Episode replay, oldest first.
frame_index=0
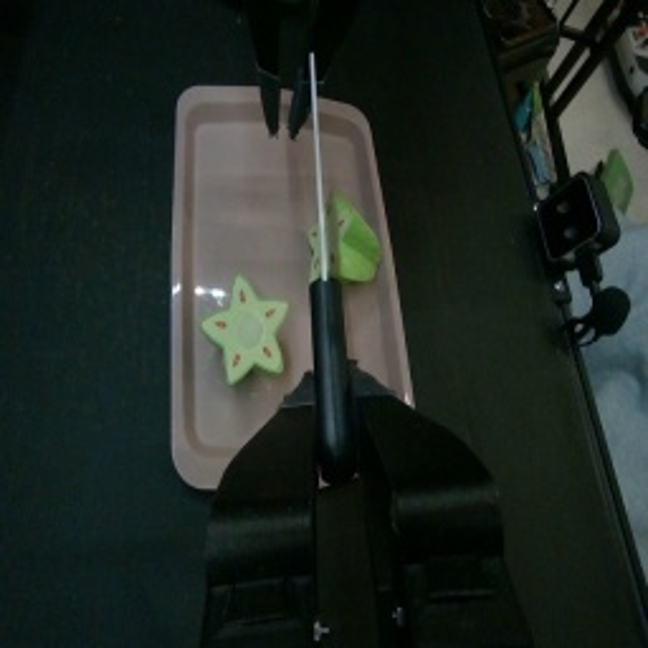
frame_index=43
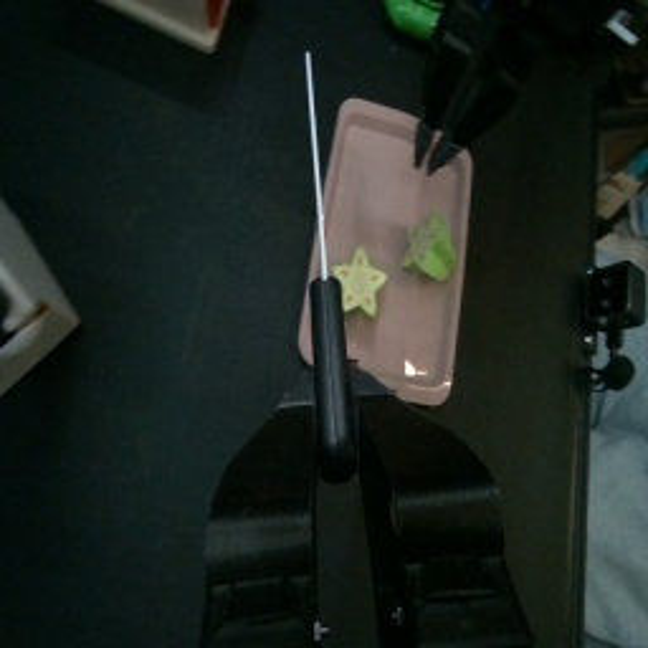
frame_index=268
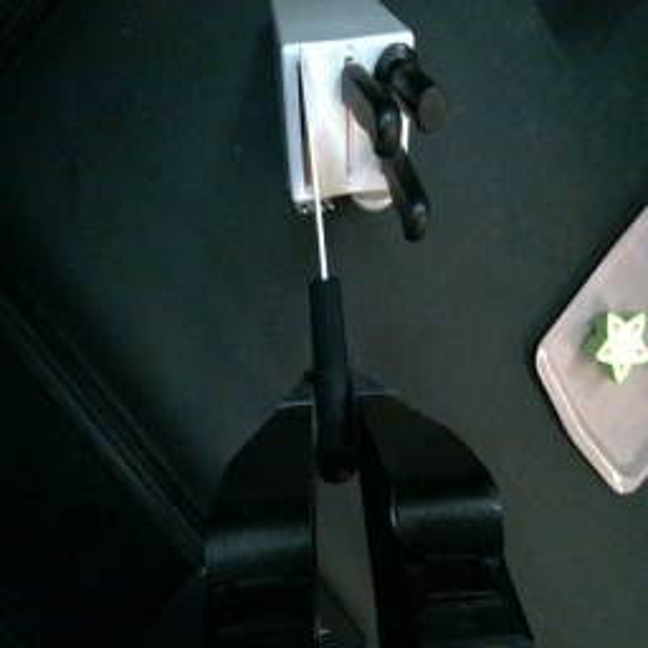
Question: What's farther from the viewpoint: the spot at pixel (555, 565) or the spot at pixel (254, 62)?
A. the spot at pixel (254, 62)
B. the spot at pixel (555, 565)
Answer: B

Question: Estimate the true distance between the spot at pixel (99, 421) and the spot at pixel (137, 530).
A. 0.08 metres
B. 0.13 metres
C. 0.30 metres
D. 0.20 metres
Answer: A

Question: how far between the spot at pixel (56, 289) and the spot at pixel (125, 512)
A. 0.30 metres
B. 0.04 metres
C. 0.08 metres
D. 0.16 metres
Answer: D

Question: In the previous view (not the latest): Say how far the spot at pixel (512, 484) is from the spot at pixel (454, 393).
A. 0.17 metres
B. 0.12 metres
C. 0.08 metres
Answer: C

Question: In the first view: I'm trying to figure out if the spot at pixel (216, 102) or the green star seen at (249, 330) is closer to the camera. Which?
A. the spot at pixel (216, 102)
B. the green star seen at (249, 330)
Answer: B

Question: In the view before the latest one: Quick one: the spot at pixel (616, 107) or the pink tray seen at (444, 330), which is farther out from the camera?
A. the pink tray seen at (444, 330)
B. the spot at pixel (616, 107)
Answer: B

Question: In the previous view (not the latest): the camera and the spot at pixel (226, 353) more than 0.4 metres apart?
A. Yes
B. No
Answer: B

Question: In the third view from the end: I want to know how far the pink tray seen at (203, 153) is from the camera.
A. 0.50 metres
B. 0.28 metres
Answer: B

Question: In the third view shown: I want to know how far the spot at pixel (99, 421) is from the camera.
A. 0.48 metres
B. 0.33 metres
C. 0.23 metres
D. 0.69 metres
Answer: B

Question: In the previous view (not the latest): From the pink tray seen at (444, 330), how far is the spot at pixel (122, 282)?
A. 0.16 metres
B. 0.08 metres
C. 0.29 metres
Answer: C

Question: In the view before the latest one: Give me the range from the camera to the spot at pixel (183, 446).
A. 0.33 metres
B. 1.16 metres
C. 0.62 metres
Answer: A

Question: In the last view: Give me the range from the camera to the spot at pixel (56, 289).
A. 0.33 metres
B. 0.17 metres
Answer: A

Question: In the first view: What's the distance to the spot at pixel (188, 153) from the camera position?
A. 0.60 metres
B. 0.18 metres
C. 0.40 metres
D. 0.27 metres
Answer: D

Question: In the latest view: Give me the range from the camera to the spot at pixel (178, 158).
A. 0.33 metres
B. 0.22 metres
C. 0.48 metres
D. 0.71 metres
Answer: A

